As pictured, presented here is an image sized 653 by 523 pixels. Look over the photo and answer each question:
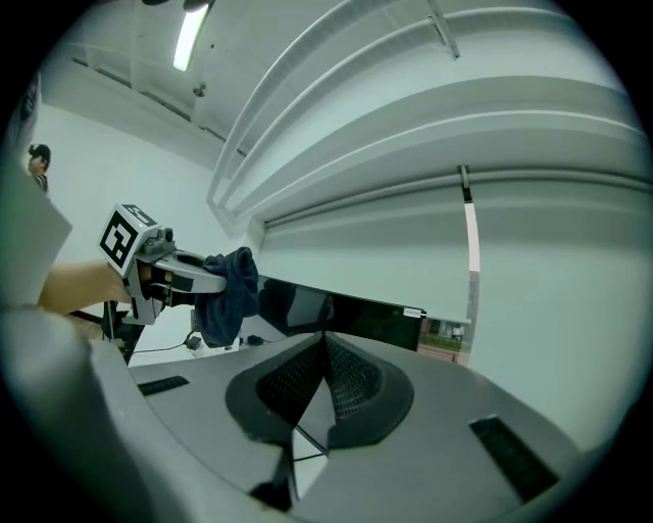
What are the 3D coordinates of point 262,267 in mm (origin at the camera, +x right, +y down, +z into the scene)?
(-660, 81, 1561)

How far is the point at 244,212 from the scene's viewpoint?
1977mm

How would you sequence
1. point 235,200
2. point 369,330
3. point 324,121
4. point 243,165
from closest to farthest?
point 369,330, point 324,121, point 243,165, point 235,200

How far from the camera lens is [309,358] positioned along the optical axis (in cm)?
8.9

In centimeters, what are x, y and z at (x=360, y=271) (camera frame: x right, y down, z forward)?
(17.9, 5.9, 76.5)

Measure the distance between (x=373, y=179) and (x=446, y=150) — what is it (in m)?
0.375

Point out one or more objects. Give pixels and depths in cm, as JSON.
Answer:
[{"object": "cloth", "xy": [232, 288], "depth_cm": 19.7}, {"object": "monitor", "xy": [347, 313], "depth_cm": 26.0}]

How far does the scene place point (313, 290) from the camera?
1.071 feet

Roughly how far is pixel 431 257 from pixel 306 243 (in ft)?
2.701

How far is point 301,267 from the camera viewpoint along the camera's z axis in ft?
3.619

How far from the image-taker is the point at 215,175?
129.6cm

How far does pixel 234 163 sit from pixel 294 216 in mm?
2044

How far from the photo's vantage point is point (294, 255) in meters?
1.204

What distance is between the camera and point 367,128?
637 mm

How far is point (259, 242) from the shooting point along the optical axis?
170.7 cm

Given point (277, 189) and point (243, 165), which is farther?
point (277, 189)

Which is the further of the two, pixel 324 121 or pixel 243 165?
pixel 243 165

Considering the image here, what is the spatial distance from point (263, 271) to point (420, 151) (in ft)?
5.085
